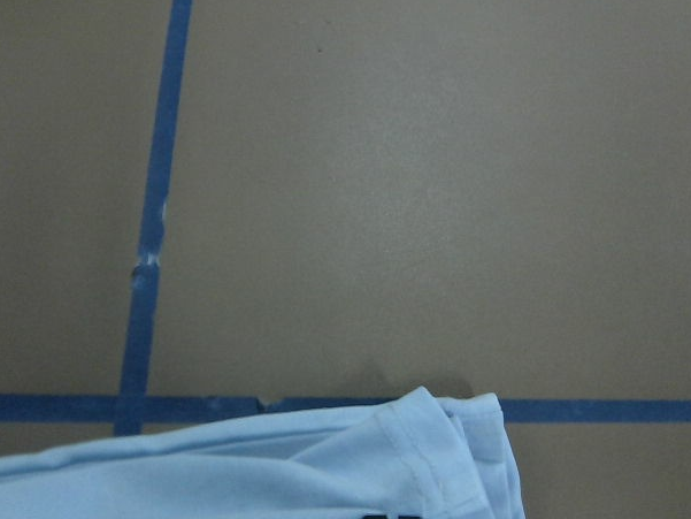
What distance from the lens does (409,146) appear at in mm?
273

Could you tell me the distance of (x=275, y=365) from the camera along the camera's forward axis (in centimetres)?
21.7

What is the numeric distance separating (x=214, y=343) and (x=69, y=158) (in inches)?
4.24

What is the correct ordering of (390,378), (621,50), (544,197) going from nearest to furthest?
(390,378) < (544,197) < (621,50)

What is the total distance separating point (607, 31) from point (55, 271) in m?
0.340

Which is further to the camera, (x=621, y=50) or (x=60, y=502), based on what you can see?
(x=621, y=50)

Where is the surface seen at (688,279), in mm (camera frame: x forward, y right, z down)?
(271, 175, 10)

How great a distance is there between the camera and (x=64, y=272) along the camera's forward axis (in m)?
0.217

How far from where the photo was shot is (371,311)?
23.4cm

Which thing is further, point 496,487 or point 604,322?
point 604,322

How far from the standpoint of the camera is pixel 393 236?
0.823 ft

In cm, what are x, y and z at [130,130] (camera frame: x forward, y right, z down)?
(24.8, -10.0, -6.0)

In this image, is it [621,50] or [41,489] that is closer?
[41,489]

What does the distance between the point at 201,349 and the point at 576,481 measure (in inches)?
6.44

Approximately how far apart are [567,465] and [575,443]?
0.033 ft

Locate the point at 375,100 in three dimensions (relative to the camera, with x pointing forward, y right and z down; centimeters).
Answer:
(28.1, 1.6, -8.4)

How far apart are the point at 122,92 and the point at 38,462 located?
0.167m

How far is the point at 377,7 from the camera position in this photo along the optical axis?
1.007 ft

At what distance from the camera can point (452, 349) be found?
0.766 feet

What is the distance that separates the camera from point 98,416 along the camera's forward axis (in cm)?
19.9

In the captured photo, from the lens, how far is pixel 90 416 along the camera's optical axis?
198 mm

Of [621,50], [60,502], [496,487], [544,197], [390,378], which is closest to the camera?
[60,502]
